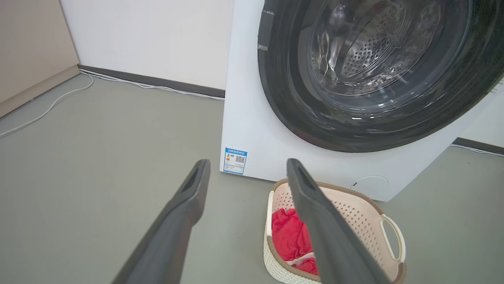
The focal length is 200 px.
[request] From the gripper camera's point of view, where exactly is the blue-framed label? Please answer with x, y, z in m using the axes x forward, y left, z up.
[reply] (0.662, 0.054, -0.018)
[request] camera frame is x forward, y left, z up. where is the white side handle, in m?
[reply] (0.410, -0.329, -0.231)
